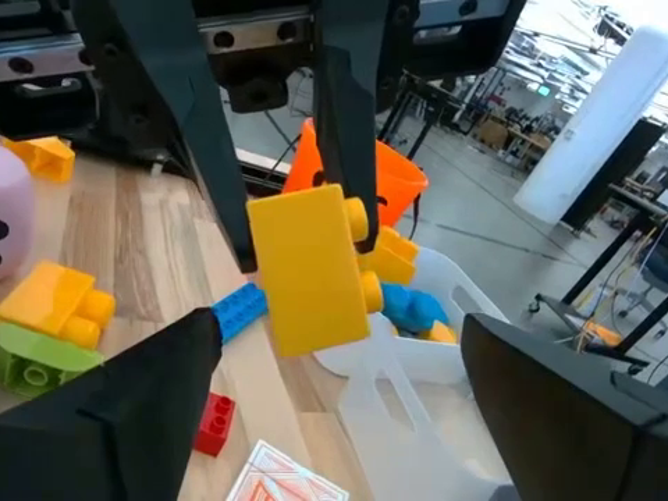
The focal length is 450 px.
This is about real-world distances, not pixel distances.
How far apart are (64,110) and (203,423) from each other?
198mm

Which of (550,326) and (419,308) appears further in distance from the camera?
(550,326)

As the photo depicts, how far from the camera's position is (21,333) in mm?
248

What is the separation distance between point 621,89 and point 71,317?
5078 mm

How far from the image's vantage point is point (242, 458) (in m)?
0.288

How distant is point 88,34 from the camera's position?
4.38 inches

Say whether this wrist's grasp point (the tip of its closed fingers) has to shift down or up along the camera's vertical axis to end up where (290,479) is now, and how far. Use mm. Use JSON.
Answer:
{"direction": "down", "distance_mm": 119}

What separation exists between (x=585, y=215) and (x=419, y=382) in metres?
5.154

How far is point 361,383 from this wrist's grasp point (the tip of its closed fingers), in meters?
0.255

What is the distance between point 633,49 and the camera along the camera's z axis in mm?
4173

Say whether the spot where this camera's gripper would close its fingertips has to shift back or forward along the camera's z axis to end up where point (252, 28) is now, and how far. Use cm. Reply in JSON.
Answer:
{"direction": "forward", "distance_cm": 2.7}

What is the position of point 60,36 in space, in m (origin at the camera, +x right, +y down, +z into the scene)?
(-0.082, -0.064, 0.130)

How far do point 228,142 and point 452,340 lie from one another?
41.4 centimetres

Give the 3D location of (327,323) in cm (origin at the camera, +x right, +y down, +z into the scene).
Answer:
(-0.1, 1.5, 9.2)

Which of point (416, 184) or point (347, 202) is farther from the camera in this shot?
point (416, 184)

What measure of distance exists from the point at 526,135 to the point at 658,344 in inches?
112.67

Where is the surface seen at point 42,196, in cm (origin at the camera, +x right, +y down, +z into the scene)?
(-28.1, -5.2, 41.5)

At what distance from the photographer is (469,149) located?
217.40 inches

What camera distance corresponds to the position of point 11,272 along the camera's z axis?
307 mm

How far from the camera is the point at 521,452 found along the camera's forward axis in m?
0.086

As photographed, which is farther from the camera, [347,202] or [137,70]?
[137,70]

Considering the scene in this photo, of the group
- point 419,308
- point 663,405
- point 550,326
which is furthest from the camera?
point 550,326

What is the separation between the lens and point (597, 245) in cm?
541.7

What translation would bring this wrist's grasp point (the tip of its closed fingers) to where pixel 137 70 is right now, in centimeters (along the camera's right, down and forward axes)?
(-5.7, -6.9, 1.3)

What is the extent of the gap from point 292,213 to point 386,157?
54.7cm

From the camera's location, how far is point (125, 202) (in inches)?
18.69

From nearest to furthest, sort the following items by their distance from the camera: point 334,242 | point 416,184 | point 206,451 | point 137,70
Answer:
point 334,242 < point 137,70 < point 206,451 < point 416,184
